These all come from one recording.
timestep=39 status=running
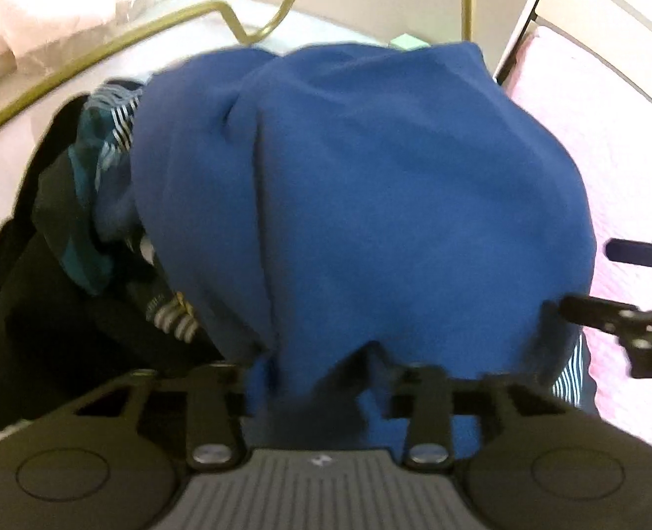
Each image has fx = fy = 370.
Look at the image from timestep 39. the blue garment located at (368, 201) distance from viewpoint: 16.9 cm
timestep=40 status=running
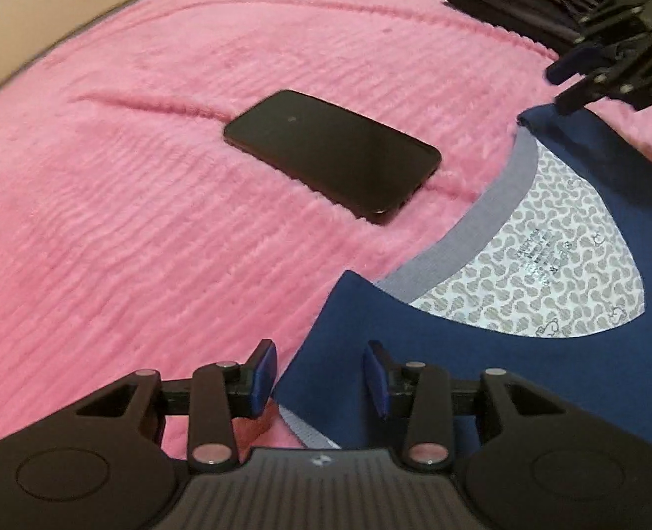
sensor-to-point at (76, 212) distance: 24.2 cm
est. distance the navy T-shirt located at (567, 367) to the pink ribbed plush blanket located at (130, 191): 29.4 cm
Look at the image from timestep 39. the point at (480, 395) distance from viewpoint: 8.6 cm
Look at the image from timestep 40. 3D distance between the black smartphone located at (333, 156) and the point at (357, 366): 13.9 cm
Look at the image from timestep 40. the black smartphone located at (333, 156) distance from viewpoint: 23.2 cm
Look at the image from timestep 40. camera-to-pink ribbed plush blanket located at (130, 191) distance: 24.4 cm
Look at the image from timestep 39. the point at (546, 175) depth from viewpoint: 20.3 cm
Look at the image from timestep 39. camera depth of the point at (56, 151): 24.7 cm
